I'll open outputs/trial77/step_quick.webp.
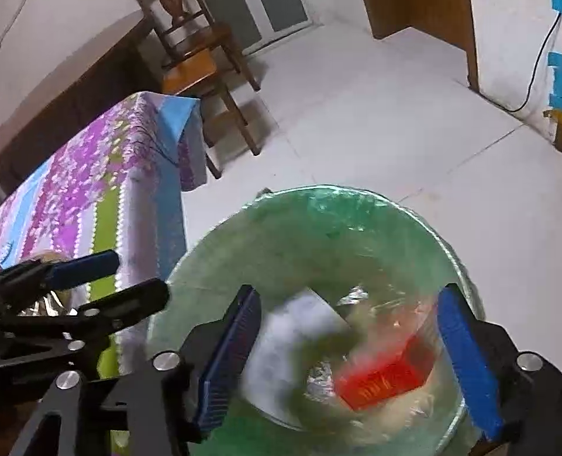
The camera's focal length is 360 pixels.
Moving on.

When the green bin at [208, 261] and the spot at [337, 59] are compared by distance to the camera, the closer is the green bin at [208, 261].
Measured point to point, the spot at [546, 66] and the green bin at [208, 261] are 1154 millimetres apart.
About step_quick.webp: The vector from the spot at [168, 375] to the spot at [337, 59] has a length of 2100 millimetres.
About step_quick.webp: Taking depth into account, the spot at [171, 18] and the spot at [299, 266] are 2256 millimetres apart.
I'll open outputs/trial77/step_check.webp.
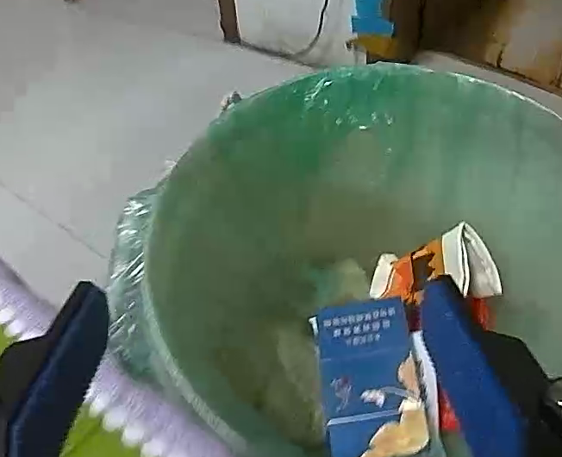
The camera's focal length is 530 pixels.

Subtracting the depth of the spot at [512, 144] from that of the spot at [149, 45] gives 1349 millimetres.
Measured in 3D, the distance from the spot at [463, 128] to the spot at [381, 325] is 130 millimetres.
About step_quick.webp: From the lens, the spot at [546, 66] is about 817 millimetres away.
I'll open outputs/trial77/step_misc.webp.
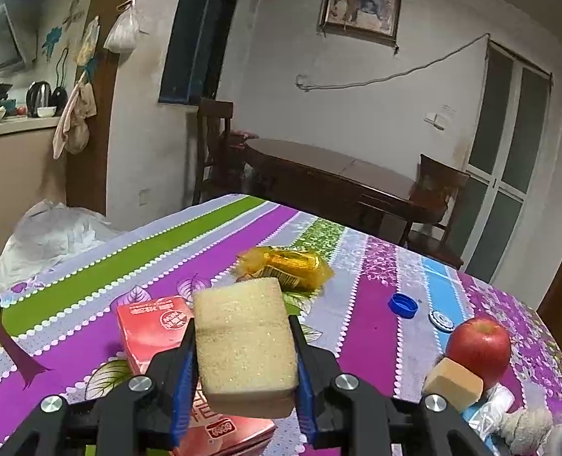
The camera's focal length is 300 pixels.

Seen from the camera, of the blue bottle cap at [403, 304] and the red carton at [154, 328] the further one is the blue bottle cap.
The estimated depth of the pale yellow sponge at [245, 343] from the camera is 98 millimetres.
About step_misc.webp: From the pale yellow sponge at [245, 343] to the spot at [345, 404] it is 42 millimetres.
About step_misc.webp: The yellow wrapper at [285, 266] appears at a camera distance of 347 millimetres.
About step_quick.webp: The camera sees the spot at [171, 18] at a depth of 1960 millimetres.
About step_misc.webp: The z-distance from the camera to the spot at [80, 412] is 58 millimetres.
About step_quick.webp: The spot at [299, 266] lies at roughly 329 millimetres from the camera.
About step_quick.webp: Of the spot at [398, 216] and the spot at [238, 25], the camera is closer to the spot at [398, 216].
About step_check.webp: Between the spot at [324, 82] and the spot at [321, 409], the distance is 187 millimetres.
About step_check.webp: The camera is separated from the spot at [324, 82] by 298 millimetres.
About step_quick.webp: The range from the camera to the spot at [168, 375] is 79 millimetres.
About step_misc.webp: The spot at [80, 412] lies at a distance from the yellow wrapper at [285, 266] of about 296 millimetres.
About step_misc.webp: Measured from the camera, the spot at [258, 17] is 2147 millimetres away.
